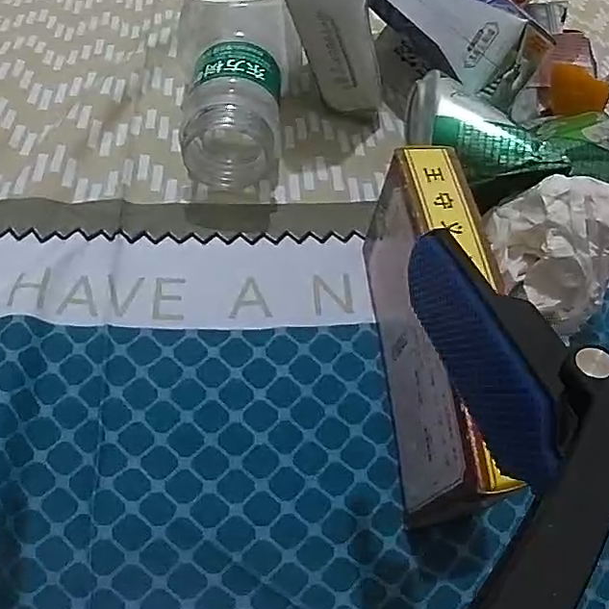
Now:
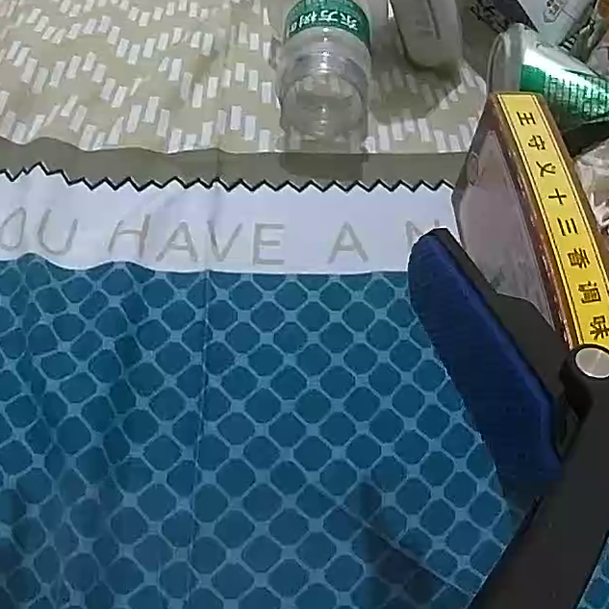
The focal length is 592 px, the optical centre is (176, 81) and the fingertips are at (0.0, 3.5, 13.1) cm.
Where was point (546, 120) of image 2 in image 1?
[456, 176]
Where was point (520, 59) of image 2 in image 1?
[433, 109]
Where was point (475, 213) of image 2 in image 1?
[384, 267]
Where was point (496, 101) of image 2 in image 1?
[403, 156]
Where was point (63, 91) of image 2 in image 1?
out of view
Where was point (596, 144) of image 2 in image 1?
[514, 196]
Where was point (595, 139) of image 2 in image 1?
[512, 190]
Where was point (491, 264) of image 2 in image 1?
[399, 319]
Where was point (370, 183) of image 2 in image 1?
[278, 234]
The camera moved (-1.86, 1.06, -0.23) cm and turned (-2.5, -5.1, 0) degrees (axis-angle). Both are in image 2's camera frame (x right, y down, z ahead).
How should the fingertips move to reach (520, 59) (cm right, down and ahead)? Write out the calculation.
Same point in image 1: (433, 109)
Lens distortion: too large to triangulate
Depth ≈ 21.1 cm
Right of the camera ≈ 13.9 cm
Down from the camera ≈ -0.9 cm
From the fingertips = (right, down, depth) − fingertips = (13.9, -0.9, 21.1) − (0.0, 3.5, 13.1) = (13.9, -4.4, 8.0) cm
Between the fingers? no
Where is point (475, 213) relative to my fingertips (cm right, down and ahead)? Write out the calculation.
Same point in image 1: (384, 267)
Lens distortion: too large to triangulate
Depth ≈ 19.8 cm
Right of the camera ≈ 11.2 cm
Down from the camera ≈ 4.9 cm
From the fingertips = (right, down, depth) − fingertips = (11.2, 4.9, 19.8) − (0.0, 3.5, 13.1) = (11.2, 1.4, 6.7) cm
Between the fingers? no
